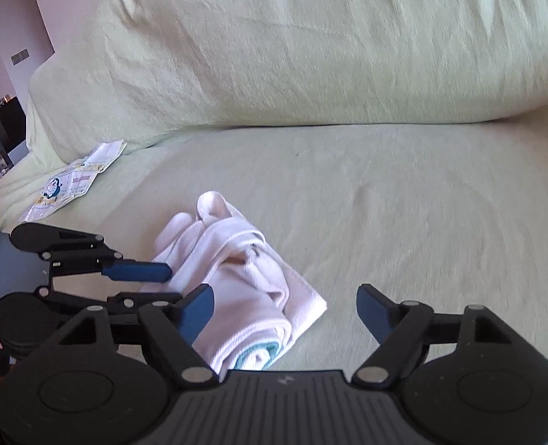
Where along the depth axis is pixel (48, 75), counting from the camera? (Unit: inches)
Approximately 29.1 in.
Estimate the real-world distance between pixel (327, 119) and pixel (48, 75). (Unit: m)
0.982 m or so.
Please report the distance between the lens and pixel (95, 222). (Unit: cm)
Looks like 47.4 cm.
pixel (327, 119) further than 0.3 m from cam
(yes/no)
Yes.
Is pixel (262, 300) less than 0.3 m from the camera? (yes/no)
Yes.
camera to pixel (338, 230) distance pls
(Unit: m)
0.259 m.
